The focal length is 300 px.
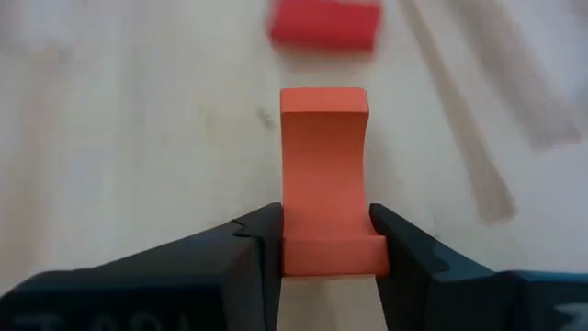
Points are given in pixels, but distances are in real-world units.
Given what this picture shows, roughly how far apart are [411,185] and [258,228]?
88mm

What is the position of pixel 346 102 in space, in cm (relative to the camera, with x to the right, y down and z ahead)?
(1.7, -2.2, 10.1)

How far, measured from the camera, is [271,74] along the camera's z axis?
6.69 inches

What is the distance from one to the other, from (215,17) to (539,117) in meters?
0.19

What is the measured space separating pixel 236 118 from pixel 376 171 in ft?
0.26

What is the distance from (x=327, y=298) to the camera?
127 millimetres

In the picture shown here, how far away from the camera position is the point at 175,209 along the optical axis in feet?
0.49

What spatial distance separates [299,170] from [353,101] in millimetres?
30

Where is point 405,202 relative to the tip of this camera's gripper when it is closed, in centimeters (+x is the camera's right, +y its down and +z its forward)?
(4.0, -0.3, 2.8)

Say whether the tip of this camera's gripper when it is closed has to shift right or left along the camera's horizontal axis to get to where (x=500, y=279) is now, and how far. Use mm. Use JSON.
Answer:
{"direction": "right", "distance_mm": 20}

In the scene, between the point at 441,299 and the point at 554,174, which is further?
the point at 554,174

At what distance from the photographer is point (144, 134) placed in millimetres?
165

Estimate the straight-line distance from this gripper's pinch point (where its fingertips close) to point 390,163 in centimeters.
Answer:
5.5

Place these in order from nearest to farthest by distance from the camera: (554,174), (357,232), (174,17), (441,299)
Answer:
1. (441,299)
2. (357,232)
3. (554,174)
4. (174,17)

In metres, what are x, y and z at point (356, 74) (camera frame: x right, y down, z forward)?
(0.033, -0.051, 0.164)

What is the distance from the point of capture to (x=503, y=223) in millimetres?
130

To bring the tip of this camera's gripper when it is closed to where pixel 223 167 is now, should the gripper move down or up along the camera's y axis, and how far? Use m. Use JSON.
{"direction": "up", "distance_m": 0.019}

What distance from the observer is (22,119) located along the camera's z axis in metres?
0.18

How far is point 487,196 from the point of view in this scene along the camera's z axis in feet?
0.44

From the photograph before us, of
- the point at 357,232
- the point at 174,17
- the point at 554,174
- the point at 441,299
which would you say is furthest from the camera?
the point at 174,17

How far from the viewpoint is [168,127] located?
165 millimetres

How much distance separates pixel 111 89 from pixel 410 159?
6.93 inches

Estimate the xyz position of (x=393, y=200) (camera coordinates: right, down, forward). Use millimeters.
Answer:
(45, 15, 139)

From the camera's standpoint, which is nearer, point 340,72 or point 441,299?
point 441,299

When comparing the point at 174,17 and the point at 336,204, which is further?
the point at 174,17

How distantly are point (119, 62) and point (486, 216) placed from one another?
0.725 ft

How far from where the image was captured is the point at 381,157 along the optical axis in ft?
0.48
